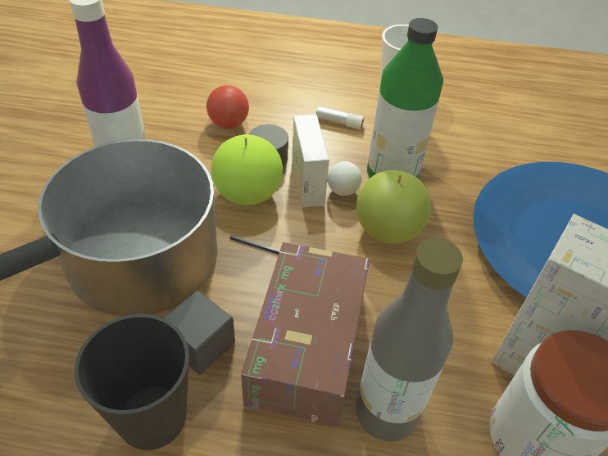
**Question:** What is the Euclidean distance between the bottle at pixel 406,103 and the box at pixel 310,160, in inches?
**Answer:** My estimate is 4.8 inches.

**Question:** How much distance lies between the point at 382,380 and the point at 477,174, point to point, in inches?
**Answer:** That's roughly 15.7 inches.

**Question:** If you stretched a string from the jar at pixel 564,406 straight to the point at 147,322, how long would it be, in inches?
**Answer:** Roughly 13.1 inches.

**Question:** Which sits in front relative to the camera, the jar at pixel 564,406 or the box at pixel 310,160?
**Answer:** It looks like the jar is nearer.

